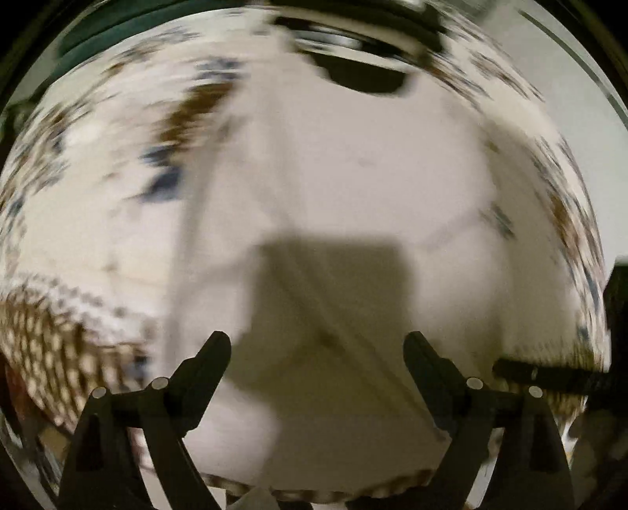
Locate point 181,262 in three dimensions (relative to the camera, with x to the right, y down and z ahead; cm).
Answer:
(-10.0, -0.1, 15.9)

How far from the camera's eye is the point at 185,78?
20.3cm

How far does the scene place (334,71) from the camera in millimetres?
237

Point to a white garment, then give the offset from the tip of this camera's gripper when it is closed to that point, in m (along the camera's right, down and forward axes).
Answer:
(334, 188), offset (0.014, -0.098, 0.065)

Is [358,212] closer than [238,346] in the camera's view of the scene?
No

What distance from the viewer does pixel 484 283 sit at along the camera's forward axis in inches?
8.80

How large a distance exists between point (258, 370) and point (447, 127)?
35.4 cm

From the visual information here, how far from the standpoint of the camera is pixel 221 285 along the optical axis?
0.165 metres

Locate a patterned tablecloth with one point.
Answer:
[59,337]

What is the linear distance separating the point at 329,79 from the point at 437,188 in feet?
0.602

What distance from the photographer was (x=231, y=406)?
15.8 cm

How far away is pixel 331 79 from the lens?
0.231m

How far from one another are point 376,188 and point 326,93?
0.433 ft

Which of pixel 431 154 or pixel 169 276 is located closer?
pixel 169 276

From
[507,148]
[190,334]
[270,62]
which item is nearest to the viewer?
[190,334]

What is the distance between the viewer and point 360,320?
19.0 cm

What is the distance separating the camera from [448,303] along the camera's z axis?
209mm

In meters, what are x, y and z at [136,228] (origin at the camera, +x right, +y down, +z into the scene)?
(-0.149, -0.029, 0.156)

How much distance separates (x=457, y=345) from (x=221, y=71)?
1.360 ft
